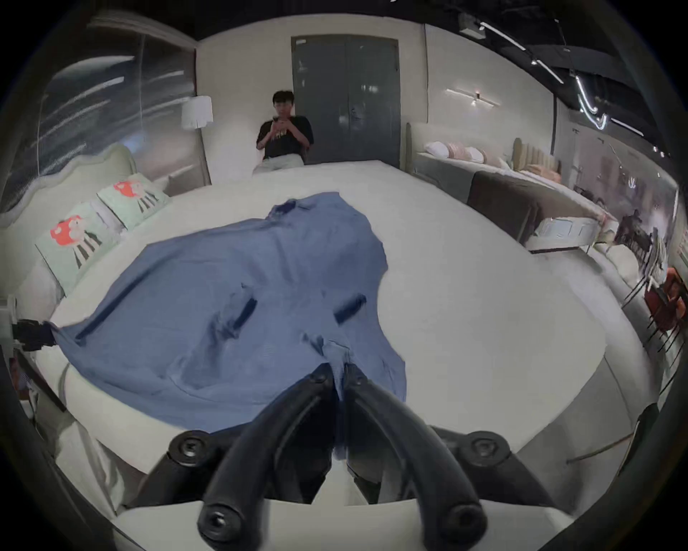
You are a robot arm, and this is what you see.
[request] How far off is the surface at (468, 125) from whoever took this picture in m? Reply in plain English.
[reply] Along the camera's viewing axis, the surface at (468, 125) is 2.258 m out.
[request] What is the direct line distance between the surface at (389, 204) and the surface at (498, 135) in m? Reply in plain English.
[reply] The distance of the surface at (389, 204) from the surface at (498, 135) is about 3.886 m.
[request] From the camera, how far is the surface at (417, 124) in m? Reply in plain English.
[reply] The z-distance from the camera to the surface at (417, 124) is 2.209 m.
